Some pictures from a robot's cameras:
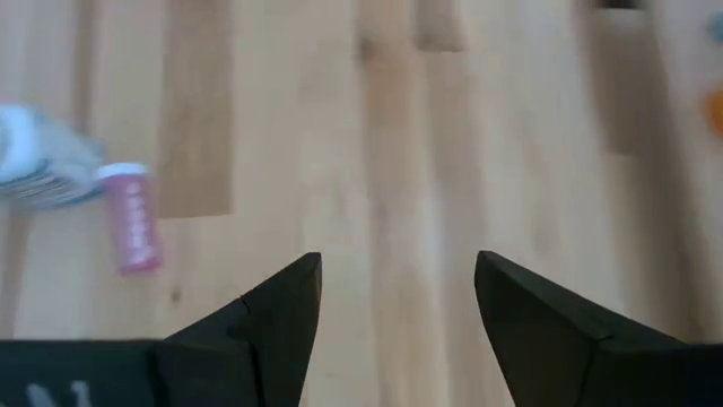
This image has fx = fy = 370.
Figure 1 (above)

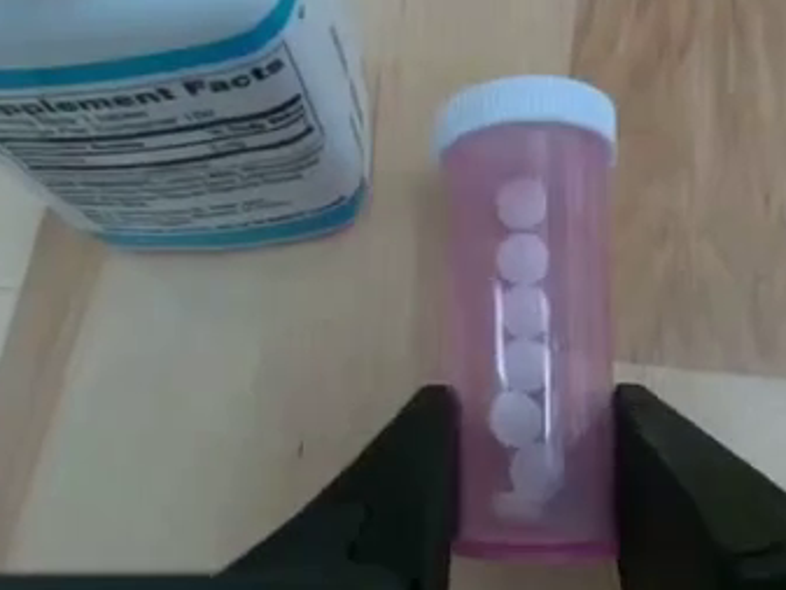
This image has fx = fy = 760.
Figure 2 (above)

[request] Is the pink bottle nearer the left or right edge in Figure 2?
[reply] right
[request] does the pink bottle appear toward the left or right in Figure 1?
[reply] left
